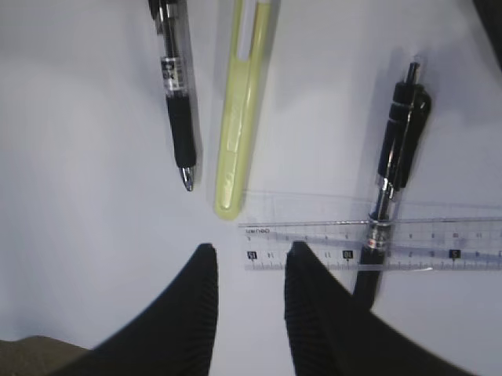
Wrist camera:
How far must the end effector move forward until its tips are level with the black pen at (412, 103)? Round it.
0.06 m
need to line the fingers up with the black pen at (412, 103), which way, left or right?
right
